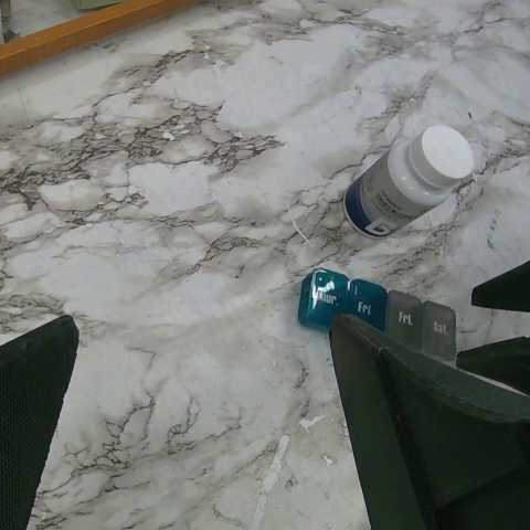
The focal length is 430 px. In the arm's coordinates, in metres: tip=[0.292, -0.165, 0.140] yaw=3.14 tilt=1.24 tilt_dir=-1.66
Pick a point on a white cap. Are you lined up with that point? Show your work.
White cap: at (440, 154)
Going straight down, the gripper lands at: (157, 371)
Offset right in the image ~ 0.155 m
Offset up in the image ~ 0.123 m
Image right, in the arm's axes = (cos(yaw), sin(yaw)) = (cos(3.14), sin(3.14)) = (-1.000, 0.002)
Image up, in the arm's axes = (-sin(yaw), cos(yaw)) = (-0.002, -1.000)
Move = offset right * image right + offset up * image up = 0.155 * (-1.000, 0.002) + 0.123 * (-0.002, -1.000) = (-0.155, -0.123) m
Target = tip + move = (0.292, -0.165) + (-0.155, -0.123) = (0.137, -0.288) m
Length of the move = sqrt((-0.155)**2 + (-0.123)**2) = 0.198 m
Lined up (within 0.02 m)? 0.198 >= 0.02, so no
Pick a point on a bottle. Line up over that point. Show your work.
Bottle: at (415, 176)
Going straight down, the gripper lands at: (157, 371)
Offset right in the image ~ 0.147 m
Offset up in the image ~ 0.115 m
Image right, in the arm's axes = (cos(yaw), sin(yaw)) = (cos(3.14), sin(3.14)) = (-1.000, 0.002)
Image up, in the arm's axes = (-sin(yaw), cos(yaw)) = (-0.002, -1.000)
Move = offset right * image right + offset up * image up = 0.147 * (-1.000, 0.002) + 0.115 * (-0.002, -1.000) = (-0.147, -0.115) m
Target = tip + move = (0.292, -0.165) + (-0.147, -0.115) = (0.145, -0.280) m
Length of the move = sqrt((-0.147)**2 + (-0.115)**2) = 0.187 m
Lined up to begin with (within 0.02 m)? 0.187 >= 0.02, so no
